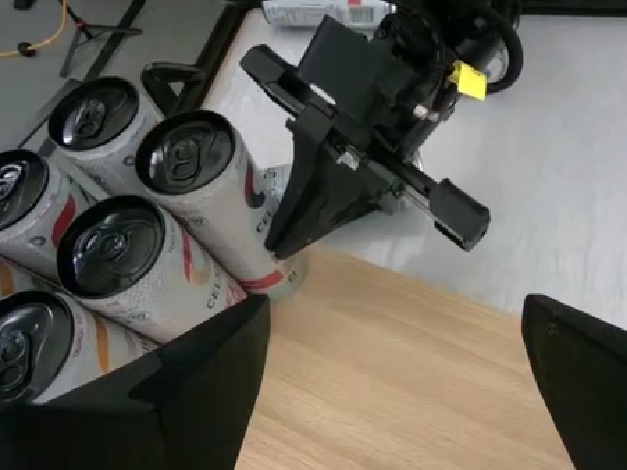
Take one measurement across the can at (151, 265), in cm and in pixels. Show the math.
Real size ≈ 5.1 cm
Opposite edges: (103, 313), (186, 232)
Size in pixels = √((186 - 103)² + (313 - 232)²) = 116 px
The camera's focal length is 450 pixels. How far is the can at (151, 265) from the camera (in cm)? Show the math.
Depth = focal length × real size / size in pixels = 450 × 5.1 / 116 = 19.8 cm
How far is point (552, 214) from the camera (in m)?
0.401
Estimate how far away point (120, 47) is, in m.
1.923
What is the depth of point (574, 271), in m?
0.373
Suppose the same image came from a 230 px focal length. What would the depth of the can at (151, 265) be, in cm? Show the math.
Depth = focal length × real size / size in pixels = 230 × 5.1 / 116 = 10.1 cm
